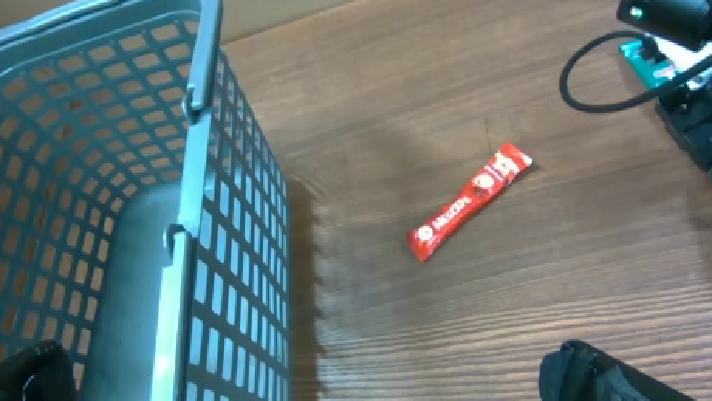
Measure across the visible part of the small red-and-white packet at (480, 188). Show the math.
Physical size ≈ 15.4 cm
Opposite edges: (412, 251), (520, 152)
Size in pixels = √((520 - 412)² + (251 - 152)²) = 147 px
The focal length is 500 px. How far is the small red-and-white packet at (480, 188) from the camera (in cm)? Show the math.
Distance = focal length × physical size / size in pixels = 500 × 15.4 / 147 = 52.4 cm
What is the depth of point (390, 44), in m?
0.683
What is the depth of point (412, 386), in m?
0.458
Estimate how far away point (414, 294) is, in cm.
50.0
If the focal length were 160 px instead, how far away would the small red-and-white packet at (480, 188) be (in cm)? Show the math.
Distance = focal length × physical size / size in pixels = 160 × 15.4 / 147 = 16.8 cm
